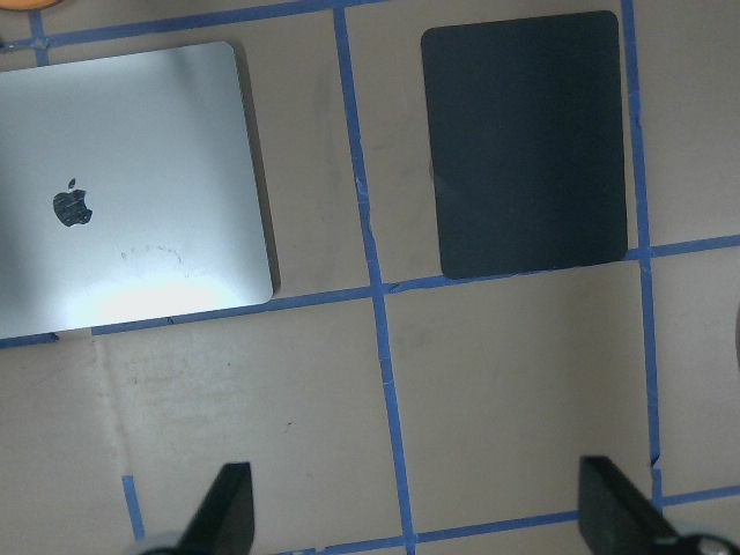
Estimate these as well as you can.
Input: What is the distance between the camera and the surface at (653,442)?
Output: 49.8 centimetres
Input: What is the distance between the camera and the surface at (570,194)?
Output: 46.0 centimetres
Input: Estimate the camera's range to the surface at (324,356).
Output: 47.6 centimetres
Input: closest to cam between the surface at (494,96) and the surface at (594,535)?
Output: the surface at (594,535)
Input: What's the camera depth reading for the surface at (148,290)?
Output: 45.5 centimetres
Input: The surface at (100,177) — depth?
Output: 44.0 centimetres
